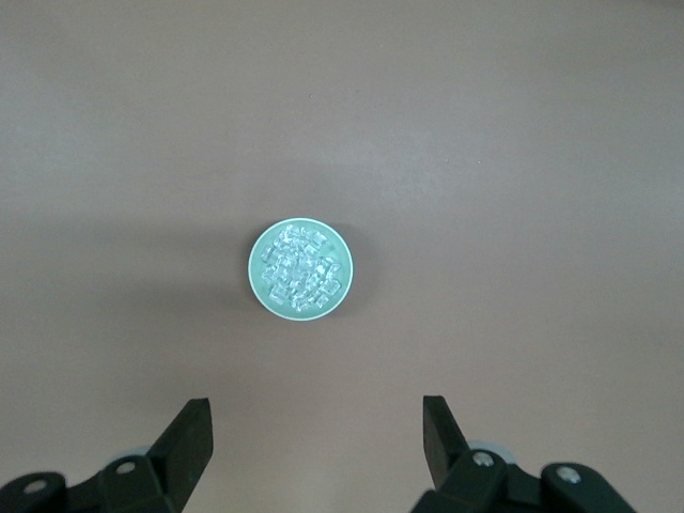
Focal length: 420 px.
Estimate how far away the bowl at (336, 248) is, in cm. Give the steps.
Actual size ≈ 13.9 cm
Opposite edges: (248, 269), (353, 269)
Size in pixels = 353 - 248 = 105 px
Distance from the camera = focal length · actual size / size in pixels = 420 · 13.9 / 105 = 55.6 cm
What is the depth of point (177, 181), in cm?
56.1
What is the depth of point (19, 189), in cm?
55.3
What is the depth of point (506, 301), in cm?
60.7
